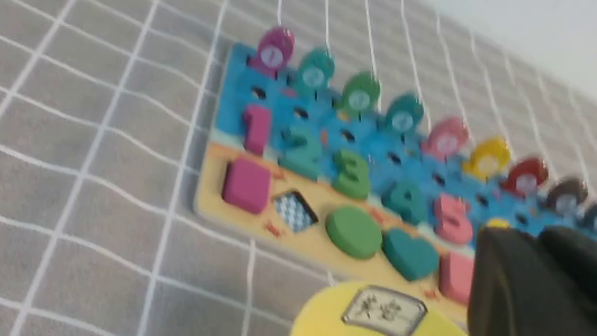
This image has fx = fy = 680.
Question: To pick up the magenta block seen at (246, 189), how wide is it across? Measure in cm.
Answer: 2.5 cm

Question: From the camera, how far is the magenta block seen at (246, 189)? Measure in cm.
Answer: 36.4 cm

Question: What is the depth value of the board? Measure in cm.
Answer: 41.9 cm

